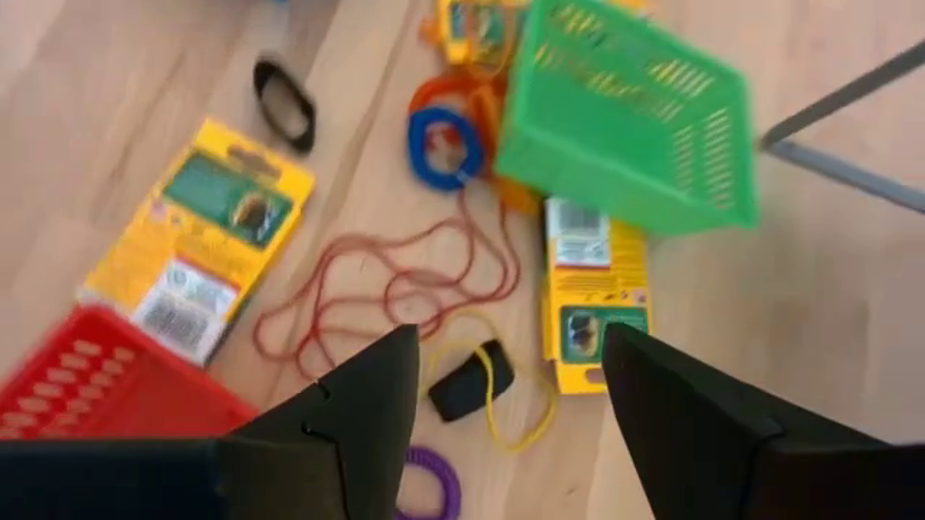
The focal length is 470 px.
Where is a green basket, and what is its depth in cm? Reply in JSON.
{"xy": [627, 127], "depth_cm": 32.7}
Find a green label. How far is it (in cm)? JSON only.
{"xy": [220, 194], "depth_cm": 25.1}
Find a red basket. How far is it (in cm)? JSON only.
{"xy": [104, 384], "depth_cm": 22.2}
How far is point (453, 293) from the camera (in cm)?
27.6
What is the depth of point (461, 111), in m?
0.299
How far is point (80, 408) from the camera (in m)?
0.215
